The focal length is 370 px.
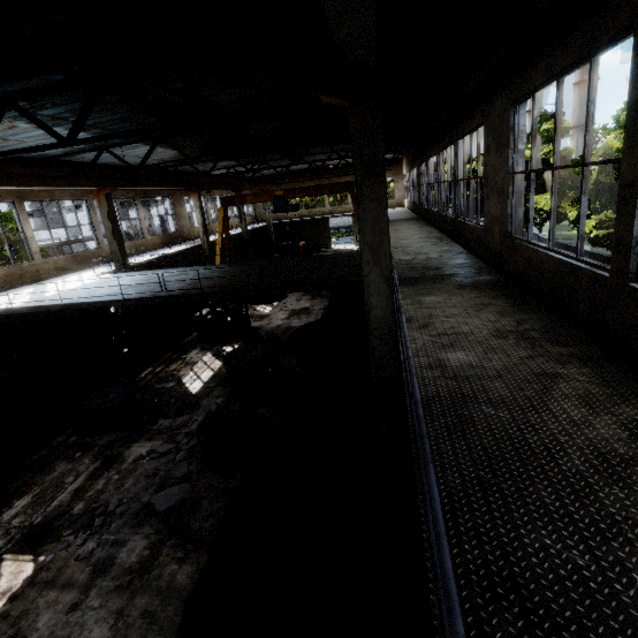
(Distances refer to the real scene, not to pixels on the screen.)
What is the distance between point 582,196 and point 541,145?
25892 millimetres

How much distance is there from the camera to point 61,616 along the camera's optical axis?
6.54 metres

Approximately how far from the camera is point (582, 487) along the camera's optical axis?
271cm

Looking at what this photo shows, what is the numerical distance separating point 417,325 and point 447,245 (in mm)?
8195

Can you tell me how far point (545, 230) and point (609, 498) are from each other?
155ft

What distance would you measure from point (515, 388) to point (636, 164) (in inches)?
104

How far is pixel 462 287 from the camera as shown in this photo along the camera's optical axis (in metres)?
7.94

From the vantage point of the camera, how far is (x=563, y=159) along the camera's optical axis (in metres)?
24.4

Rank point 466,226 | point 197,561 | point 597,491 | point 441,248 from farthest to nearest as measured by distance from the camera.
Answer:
point 441,248 → point 466,226 → point 197,561 → point 597,491

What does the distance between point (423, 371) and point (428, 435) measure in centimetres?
127

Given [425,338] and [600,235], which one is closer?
[425,338]

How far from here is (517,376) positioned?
14.0 ft

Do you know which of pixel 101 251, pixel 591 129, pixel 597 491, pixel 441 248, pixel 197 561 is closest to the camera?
pixel 597 491

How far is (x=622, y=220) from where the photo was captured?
4.03 meters

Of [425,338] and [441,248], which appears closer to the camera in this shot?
[425,338]

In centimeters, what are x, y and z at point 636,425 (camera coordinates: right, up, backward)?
(278, -92, -325)

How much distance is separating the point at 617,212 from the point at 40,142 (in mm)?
18325

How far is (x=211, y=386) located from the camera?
13.9 meters

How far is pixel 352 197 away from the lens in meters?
23.4

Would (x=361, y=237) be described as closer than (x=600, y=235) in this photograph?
Yes

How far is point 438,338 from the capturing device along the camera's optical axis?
554 centimetres

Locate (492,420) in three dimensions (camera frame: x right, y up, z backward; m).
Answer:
(1.66, -0.96, -3.55)

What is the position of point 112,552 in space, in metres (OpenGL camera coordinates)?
(-4.11, -4.62, -7.62)
